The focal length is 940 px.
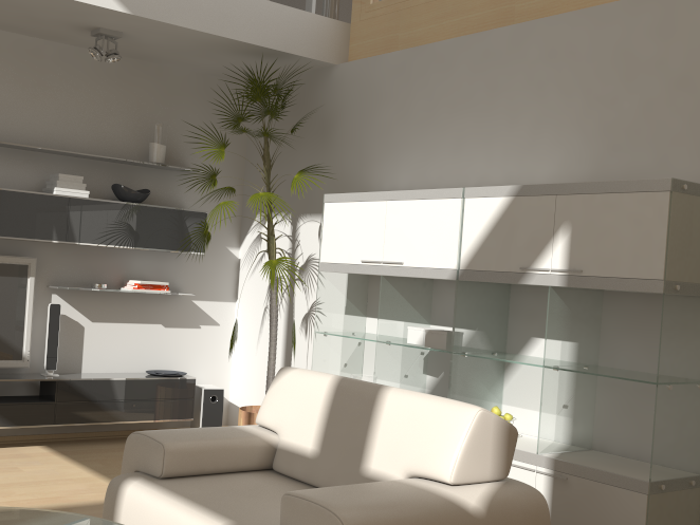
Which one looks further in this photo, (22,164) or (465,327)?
(22,164)

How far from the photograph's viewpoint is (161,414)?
21.6 feet

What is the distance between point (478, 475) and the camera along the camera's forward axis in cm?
319

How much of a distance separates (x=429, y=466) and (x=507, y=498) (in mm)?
278

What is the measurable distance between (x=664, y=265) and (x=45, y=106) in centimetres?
429

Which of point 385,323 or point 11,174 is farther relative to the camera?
point 11,174

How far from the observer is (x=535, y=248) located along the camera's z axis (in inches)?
173

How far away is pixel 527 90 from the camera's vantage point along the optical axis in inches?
199

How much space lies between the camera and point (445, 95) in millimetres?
5549

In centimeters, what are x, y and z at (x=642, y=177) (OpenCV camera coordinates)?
(138, -40, 443)

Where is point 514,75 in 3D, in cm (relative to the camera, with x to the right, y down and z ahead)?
(89, -102, 513)

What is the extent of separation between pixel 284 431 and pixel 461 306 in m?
1.35

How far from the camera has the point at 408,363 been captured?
213 inches

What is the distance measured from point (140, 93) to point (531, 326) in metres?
3.43

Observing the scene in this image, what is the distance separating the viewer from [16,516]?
3.16 metres

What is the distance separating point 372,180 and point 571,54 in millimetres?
1655

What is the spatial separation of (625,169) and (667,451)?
1384 mm

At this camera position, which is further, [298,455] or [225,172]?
[225,172]

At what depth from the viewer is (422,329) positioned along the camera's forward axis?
5128 mm

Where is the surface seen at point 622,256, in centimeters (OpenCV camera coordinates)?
(117, -3, 402)

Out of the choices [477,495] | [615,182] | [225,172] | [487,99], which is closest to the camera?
[477,495]

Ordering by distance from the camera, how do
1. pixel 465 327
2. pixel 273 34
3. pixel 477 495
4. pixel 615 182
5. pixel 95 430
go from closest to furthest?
pixel 477 495 → pixel 615 182 → pixel 465 327 → pixel 273 34 → pixel 95 430

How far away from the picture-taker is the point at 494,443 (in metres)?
3.23
